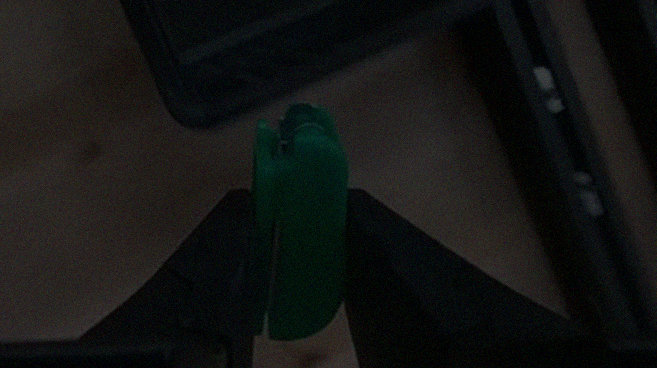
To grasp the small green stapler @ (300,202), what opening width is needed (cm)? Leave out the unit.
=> 1.4
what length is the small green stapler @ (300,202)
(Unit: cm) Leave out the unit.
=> 4.0
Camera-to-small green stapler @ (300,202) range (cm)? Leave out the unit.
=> 9.2
